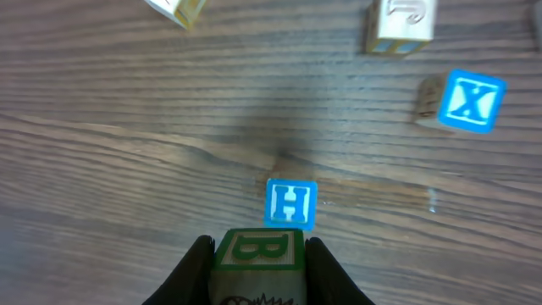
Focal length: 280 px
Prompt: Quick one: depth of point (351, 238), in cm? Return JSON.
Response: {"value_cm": 19.2}

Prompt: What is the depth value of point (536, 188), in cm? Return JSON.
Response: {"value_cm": 17.9}

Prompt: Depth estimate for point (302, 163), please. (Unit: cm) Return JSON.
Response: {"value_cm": 19.1}

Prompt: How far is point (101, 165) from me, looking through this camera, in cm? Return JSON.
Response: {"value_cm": 20.3}

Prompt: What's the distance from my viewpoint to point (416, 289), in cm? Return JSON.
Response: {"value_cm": 19.1}

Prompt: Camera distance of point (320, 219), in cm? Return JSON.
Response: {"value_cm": 19.3}

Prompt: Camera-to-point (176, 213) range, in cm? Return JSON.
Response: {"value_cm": 20.1}

